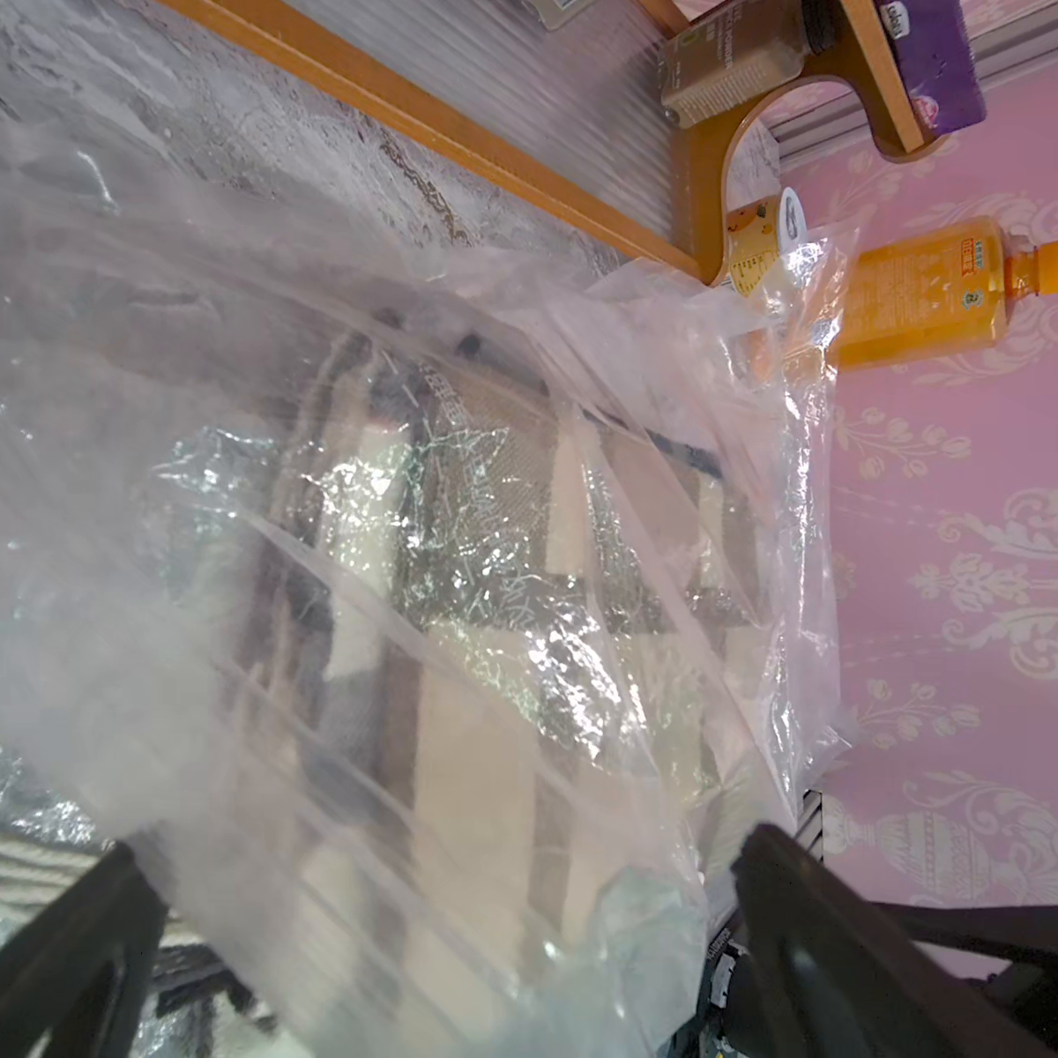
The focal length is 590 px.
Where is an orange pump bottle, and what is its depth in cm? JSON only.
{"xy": [935, 295], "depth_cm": 48.0}
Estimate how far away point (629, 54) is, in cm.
41.9
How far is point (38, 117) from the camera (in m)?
0.176
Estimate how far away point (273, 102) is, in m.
0.230
